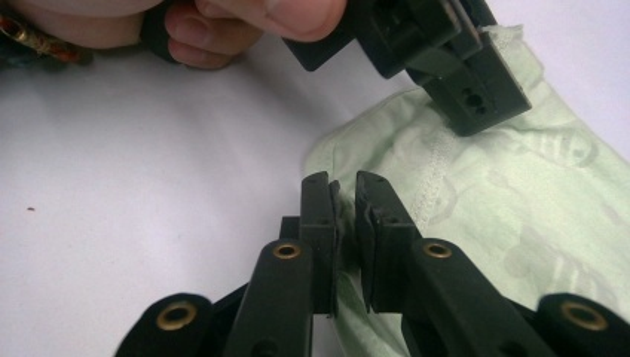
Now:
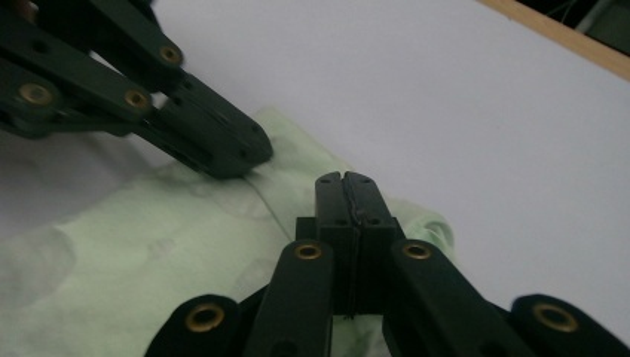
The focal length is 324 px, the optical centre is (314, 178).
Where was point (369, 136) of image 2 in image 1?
out of view
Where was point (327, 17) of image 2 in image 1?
out of view
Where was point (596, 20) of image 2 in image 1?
out of view
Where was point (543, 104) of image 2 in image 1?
out of view
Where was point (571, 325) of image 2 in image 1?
on the gripper
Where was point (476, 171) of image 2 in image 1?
out of view
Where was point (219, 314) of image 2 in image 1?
on the gripper
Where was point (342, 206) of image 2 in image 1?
on the gripper
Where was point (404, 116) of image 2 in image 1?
out of view
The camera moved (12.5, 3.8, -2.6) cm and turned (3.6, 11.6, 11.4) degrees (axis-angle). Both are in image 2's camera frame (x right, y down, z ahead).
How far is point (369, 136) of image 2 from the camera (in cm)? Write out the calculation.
Match in image 1: out of view, so can't triangulate
Depth ≈ 16.8 cm
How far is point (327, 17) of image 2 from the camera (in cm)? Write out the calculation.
Match in image 1: out of view, so can't triangulate
Depth ≈ 23.3 cm
